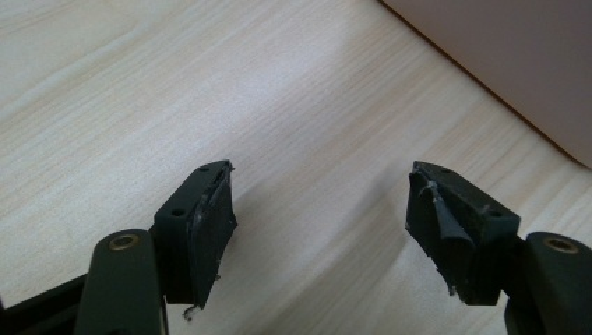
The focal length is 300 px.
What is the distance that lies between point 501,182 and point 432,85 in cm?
5.0

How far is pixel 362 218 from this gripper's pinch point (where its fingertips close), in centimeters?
2.0

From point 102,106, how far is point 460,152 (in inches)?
5.76

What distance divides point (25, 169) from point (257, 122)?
8.7cm

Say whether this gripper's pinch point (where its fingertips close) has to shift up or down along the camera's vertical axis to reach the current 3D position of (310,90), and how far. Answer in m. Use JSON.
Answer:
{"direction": "up", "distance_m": 0.040}

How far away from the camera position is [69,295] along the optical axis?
62mm

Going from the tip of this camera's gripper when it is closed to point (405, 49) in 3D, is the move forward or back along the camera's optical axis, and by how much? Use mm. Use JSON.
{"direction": "forward", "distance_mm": 29}

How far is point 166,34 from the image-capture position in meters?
0.132

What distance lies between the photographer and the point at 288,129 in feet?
0.406

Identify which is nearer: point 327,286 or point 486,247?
point 486,247

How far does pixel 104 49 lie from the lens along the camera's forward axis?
12.7 cm

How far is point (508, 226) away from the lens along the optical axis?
6.6cm

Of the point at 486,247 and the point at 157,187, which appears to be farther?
the point at 157,187

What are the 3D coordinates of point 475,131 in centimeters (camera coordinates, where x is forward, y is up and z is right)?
(12.9, 1.5, 7.8)

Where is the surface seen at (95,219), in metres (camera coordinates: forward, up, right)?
(0.108, -0.019, -0.072)

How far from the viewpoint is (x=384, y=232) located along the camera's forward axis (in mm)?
114

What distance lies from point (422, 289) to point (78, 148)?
0.137 meters

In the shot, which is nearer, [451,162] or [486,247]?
[486,247]

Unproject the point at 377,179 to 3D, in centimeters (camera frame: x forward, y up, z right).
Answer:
(12.0, -0.5, 3.3)

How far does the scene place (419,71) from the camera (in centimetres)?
13.7

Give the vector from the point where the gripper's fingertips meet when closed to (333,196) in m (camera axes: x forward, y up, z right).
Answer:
(0.004, -0.005, 0.004)

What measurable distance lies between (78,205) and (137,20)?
0.273 feet

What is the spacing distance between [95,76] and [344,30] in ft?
0.361

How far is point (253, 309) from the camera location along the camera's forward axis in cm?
10.2

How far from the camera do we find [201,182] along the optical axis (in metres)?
0.083
